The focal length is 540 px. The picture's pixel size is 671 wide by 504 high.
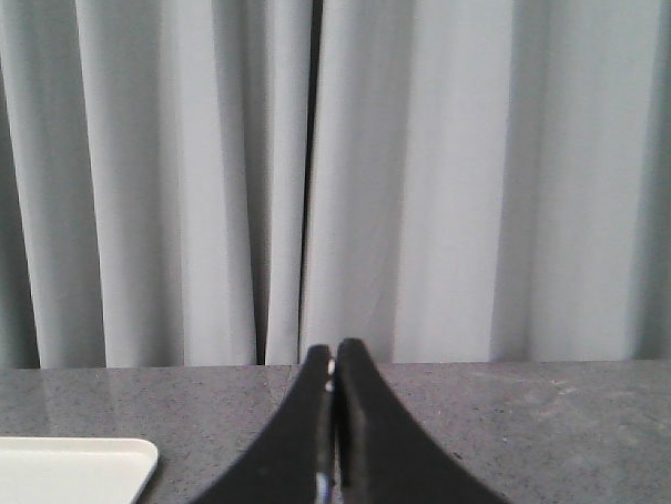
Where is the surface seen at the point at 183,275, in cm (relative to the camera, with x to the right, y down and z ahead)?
(-19.0, 3.0, 68.4)

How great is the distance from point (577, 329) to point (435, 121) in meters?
0.318

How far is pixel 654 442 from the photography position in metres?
0.507

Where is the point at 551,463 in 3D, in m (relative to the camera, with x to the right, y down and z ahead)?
(0.186, 0.181, 0.482)

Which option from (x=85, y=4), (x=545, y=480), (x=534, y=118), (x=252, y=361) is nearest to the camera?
(x=545, y=480)

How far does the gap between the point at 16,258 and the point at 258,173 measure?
0.331 metres

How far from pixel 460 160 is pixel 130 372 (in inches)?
18.50

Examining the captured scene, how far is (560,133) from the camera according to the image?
0.660 m

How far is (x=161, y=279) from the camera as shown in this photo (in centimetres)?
70.0

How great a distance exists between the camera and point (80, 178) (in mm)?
670

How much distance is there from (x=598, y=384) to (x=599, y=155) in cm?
26.2

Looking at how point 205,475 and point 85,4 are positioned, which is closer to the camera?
point 205,475

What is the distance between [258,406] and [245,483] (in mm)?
535

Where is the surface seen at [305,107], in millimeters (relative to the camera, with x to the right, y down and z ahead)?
(-34, -165, 616)

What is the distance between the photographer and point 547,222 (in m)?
0.688

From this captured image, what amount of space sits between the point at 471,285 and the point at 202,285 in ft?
1.078

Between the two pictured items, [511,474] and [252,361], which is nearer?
[511,474]

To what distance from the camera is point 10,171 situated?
2.228 ft

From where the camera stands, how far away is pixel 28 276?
71.0 centimetres

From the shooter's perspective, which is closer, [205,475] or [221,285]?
[205,475]

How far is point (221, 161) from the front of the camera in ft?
2.024

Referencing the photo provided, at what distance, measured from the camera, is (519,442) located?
1.680 feet

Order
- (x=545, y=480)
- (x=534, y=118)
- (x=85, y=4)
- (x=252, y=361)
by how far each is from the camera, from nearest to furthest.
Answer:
(x=545, y=480)
(x=85, y=4)
(x=534, y=118)
(x=252, y=361)
